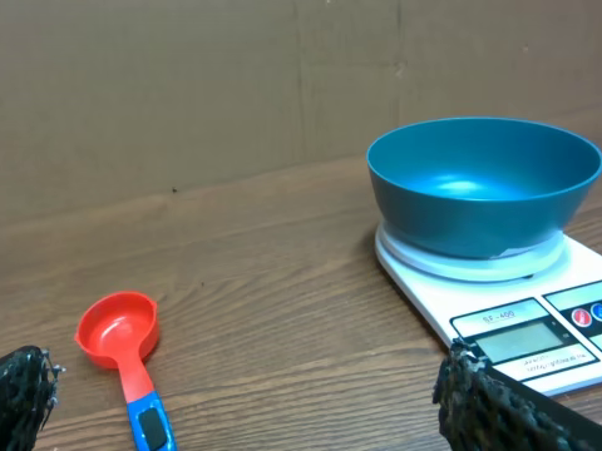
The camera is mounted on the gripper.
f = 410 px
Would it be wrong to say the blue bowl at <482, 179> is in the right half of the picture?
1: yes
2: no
2
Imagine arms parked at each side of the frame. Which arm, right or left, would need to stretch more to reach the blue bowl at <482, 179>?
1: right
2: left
2
